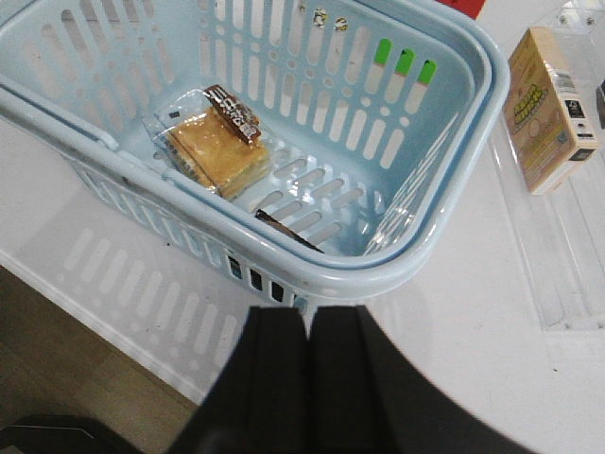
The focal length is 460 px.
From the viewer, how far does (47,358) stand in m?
1.09

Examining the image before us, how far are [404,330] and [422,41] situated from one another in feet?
0.78

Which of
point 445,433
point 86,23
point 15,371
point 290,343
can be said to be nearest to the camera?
point 445,433

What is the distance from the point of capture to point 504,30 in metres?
0.61

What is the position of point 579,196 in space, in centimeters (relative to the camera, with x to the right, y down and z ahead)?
(29.6, -2.1, 49.7)

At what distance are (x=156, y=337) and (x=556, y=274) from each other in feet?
1.22

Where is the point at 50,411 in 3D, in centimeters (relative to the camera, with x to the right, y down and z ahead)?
(-54.9, 43.2, 103.6)

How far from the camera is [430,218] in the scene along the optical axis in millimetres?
247

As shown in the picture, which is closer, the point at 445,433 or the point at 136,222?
the point at 445,433

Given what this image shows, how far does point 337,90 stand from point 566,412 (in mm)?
334

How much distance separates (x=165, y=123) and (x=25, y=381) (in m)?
0.93

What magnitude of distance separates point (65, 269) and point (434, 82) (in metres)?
0.34

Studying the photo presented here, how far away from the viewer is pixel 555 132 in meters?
0.44

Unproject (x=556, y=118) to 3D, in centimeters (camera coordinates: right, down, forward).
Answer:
(24.1, -9.1, 44.1)

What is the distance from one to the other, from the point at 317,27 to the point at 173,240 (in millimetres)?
216

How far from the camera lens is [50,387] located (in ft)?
3.48

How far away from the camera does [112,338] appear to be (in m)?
0.38

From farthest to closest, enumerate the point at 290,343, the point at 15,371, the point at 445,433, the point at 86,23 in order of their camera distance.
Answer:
the point at 15,371 > the point at 86,23 > the point at 290,343 > the point at 445,433

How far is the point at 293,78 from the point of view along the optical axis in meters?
0.43

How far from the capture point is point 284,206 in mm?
447

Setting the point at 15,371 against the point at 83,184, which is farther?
the point at 15,371

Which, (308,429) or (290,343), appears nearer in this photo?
(308,429)

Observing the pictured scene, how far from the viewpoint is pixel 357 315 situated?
107 mm
